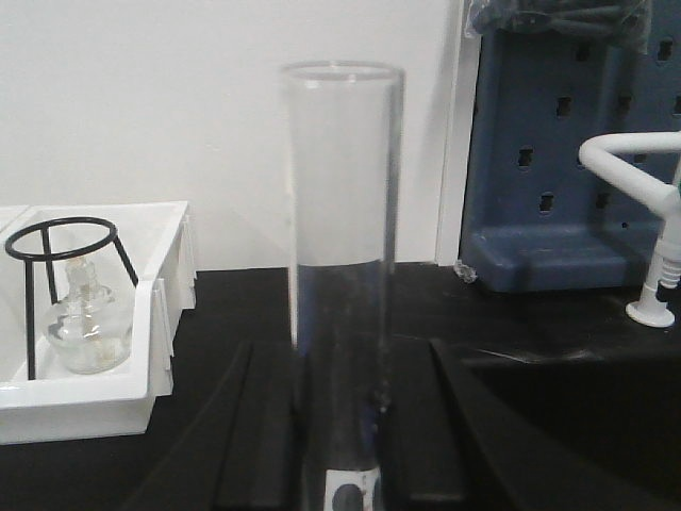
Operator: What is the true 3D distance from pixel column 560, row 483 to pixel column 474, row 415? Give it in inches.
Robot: 0.7 in
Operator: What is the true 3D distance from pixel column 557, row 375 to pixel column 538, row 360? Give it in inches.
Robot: 0.9 in
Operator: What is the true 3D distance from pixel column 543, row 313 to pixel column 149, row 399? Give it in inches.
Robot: 15.3 in
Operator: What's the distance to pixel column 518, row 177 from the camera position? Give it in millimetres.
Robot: 605 mm
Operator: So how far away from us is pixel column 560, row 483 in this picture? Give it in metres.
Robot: 0.065 m
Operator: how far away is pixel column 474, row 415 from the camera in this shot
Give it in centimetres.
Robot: 8.1 cm
